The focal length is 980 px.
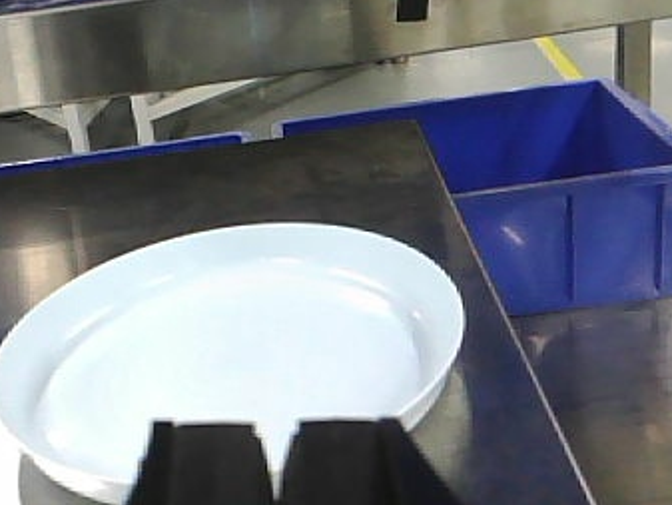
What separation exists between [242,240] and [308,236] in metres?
0.03

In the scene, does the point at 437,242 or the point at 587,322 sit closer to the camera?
the point at 437,242

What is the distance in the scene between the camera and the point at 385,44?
1.858ft

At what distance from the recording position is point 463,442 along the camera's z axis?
347 millimetres

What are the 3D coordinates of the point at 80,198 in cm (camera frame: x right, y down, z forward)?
(-15.2, -3.2, 58.3)

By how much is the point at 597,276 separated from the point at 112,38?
2.459 ft

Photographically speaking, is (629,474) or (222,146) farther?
(629,474)

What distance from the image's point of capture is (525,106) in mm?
1247

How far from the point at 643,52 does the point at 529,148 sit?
0.573 feet

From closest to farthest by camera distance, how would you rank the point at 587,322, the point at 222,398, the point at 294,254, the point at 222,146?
the point at 222,398 → the point at 294,254 → the point at 222,146 → the point at 587,322

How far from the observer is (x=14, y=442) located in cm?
33.3

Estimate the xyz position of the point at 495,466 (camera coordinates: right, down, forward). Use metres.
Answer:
(0.052, 0.070, 0.335)

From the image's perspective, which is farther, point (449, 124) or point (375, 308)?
point (449, 124)

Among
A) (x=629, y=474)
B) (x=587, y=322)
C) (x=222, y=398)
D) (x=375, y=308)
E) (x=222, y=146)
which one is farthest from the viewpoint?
(x=587, y=322)

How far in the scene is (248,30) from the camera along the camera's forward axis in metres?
0.56

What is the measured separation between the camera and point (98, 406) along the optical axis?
0.38 meters

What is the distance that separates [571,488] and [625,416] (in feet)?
2.48

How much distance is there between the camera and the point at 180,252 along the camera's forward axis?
46.4 centimetres

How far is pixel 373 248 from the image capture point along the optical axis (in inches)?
17.32

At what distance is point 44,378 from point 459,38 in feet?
1.00

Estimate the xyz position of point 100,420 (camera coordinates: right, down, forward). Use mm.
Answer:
(-89, 63, 371)

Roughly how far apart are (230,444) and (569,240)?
1.06 m

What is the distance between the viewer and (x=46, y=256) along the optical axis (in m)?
0.51
